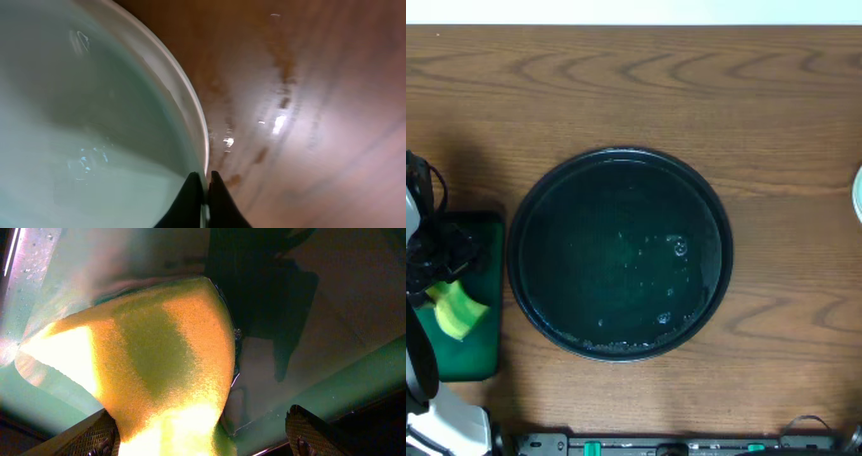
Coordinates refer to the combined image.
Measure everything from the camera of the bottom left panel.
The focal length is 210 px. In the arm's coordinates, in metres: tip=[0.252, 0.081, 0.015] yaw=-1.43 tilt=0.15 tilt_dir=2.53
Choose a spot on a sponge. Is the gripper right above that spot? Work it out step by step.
Sponge: at (165, 355)
Where the gripper would land: (202, 414)
Error right in the image ≈ -0.013 m
Error up in the image ≈ 0.034 m
Image right, in the arm's axes = (cos(yaw), sin(yaw)) = (cos(-1.43), sin(-1.43)) = (0.140, -0.990)
Image up, in the arm's axes = (-sin(yaw), cos(yaw)) = (0.990, 0.140)
Move = error right × image right + error up × image up = -0.013 × (0.140, -0.990) + 0.034 × (0.990, 0.140) = (0.032, 0.018) m
Goal = tip + move = (0.252, 0.081) + (0.032, 0.018) = (0.284, 0.099) m
Distance to move = √(0.032² + 0.018²) = 0.037 m
Lined up (within 0.02 m)? 0.037 ≥ 0.02, so no
